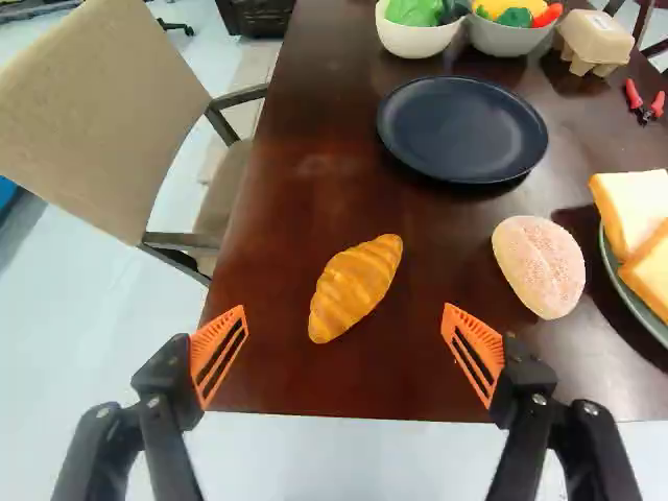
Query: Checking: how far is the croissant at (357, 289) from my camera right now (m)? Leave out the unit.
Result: 0.239
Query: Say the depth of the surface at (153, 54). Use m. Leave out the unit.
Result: 0.482
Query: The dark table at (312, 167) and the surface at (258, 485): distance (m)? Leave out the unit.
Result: 0.966
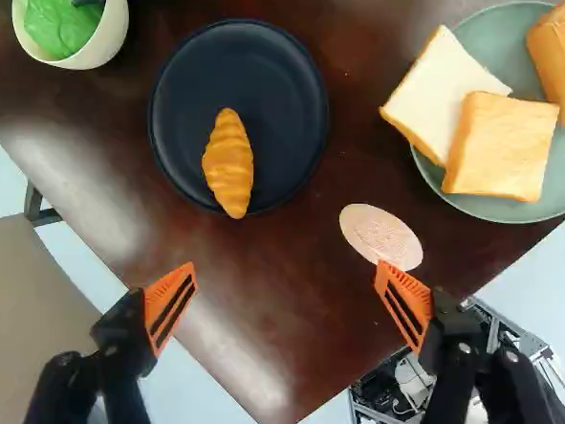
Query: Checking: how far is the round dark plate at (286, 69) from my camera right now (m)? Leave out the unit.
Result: 0.314
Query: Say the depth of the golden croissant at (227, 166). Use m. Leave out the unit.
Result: 0.290
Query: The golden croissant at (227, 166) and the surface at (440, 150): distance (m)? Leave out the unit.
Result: 0.257
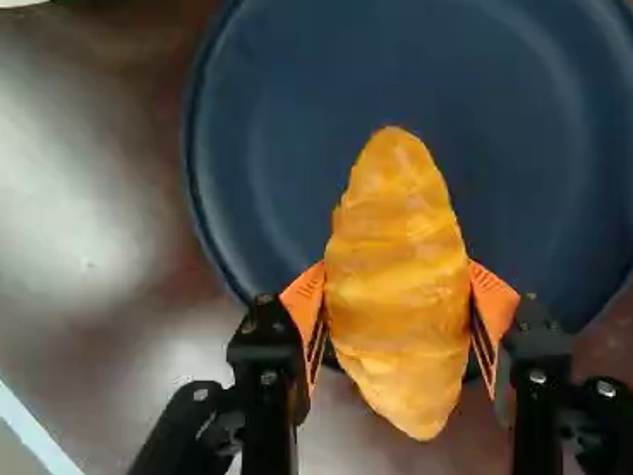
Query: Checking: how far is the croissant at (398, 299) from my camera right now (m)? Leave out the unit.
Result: 0.150
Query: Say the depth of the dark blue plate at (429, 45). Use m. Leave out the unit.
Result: 0.207
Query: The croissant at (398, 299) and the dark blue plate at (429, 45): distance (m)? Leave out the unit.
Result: 0.141
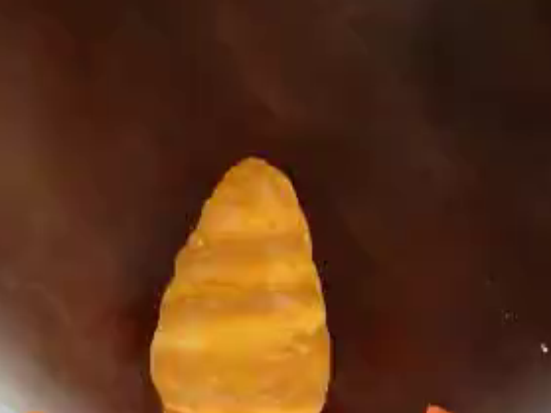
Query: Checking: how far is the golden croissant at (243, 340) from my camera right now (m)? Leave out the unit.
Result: 0.152
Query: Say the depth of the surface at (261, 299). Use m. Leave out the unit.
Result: 0.156
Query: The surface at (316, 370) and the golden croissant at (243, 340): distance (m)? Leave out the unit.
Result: 0.031
